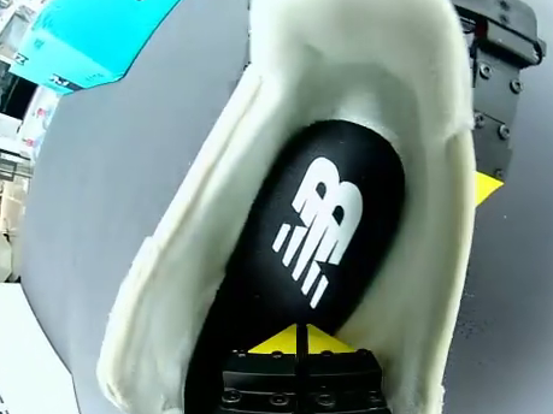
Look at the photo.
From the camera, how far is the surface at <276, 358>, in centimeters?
I'd say 7.7 centimeters.
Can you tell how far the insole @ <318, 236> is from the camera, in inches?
3.9 inches.
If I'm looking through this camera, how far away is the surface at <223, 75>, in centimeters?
Somewhere near 18.4 centimeters.
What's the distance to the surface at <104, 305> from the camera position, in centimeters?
I'd estimate 19.4 centimeters.
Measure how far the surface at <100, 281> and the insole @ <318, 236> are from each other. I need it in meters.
~0.223 meters
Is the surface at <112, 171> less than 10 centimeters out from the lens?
no
